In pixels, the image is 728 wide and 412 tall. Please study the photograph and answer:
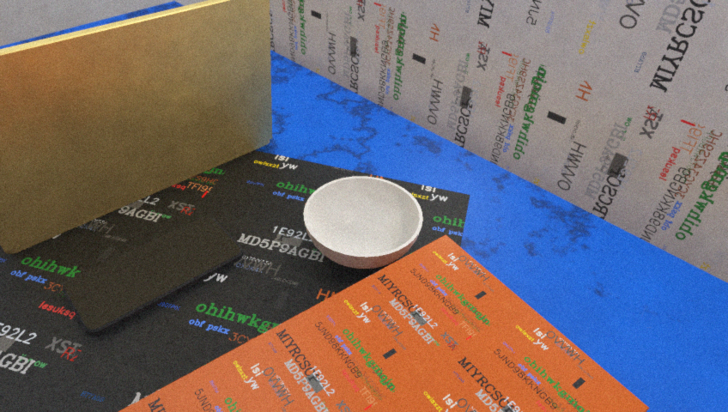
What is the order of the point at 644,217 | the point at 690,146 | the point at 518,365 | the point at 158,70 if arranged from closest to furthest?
1. the point at 518,365
2. the point at 158,70
3. the point at 690,146
4. the point at 644,217

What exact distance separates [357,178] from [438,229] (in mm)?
101

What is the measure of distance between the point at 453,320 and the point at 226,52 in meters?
0.342

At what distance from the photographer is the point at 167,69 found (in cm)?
48.0

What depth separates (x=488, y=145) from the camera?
0.852m

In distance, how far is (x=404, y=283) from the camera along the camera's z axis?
0.410 meters

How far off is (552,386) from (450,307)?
0.292 ft

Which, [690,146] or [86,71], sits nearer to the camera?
[86,71]

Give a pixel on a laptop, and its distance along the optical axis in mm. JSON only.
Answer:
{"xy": [128, 112], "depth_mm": 479}

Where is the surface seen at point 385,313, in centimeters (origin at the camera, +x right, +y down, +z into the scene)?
(1.6, 8.2, 38.7)

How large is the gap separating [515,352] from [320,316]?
0.144 metres

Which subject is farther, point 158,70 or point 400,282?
point 158,70

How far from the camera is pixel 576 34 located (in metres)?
0.668

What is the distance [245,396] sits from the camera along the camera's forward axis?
33.3cm

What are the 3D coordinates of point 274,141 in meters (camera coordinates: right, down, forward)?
(-0.114, -0.082, 0.648)

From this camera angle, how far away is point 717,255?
2.216 ft

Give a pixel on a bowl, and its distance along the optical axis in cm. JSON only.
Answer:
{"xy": [362, 221], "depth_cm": 53.6}

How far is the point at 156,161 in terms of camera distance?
21.06 inches

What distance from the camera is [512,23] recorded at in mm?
721
